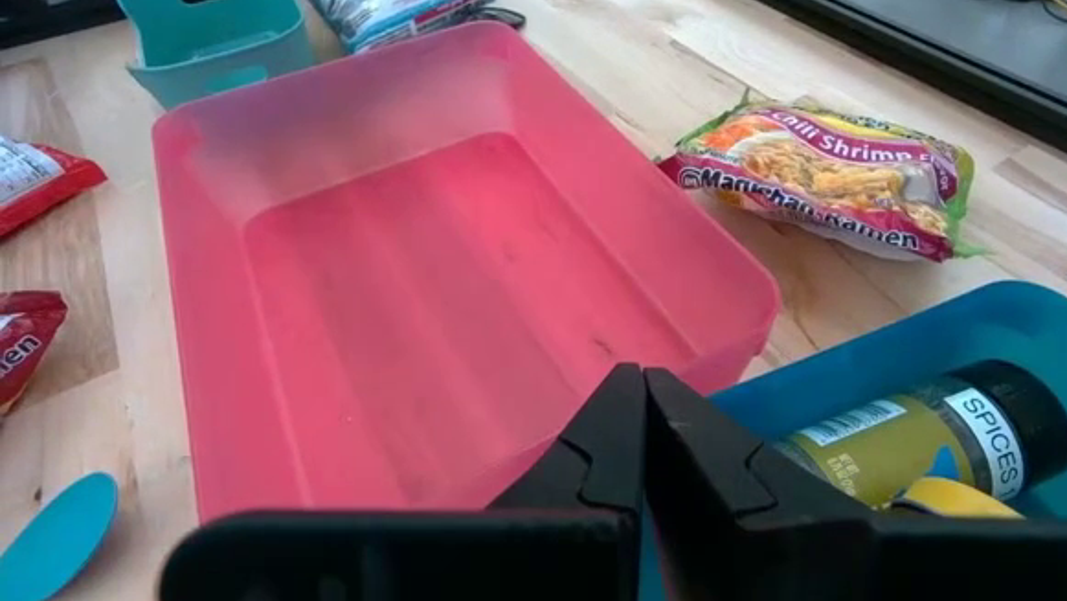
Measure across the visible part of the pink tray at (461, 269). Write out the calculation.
Actual size ≈ 20.0 cm
Edges: (172, 305), (728, 232)
Apparent size = √((728 - 172)² + (305 - 232)²) = 561 px
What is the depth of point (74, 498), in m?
0.221
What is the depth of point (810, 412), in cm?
20.1
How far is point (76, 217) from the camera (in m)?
0.345
